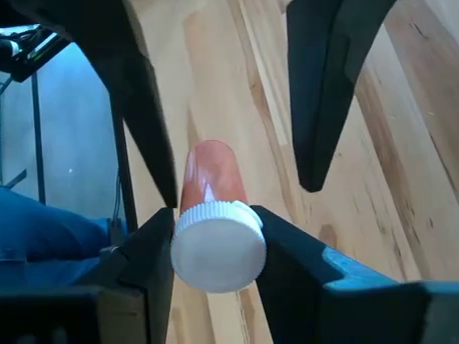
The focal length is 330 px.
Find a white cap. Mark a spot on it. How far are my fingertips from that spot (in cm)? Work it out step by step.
Where the fingertips would meet: pixel (215, 219), depth: about 10.9 cm
White cap: pixel (218, 245), depth: about 8.5 cm
Ahead = object depth - fingertip depth = 8.5 - 10.9 = -2.4 cm
Right of the fingertips: about -0.1 cm
Down from the fingertips: about 0.3 cm
Total distance = sqrt(ahead^2 + right^2 + down^2) = sqrt((-2.4)^2 + (-0.1)^2 + 0.3^2) = 2.4 cm
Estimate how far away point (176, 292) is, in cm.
41.8
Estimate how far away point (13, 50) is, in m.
0.644
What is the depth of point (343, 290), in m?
0.056
